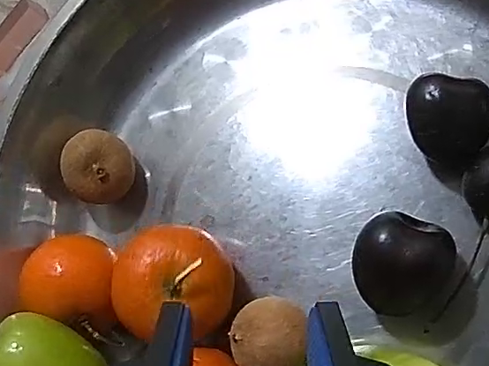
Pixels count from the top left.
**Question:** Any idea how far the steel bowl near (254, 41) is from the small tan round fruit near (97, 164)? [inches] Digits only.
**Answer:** 2.7

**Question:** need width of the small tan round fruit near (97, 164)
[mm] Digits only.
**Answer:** 26

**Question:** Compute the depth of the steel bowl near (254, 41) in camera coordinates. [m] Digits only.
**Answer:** 0.186

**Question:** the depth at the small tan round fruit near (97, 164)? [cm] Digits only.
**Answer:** 17.3

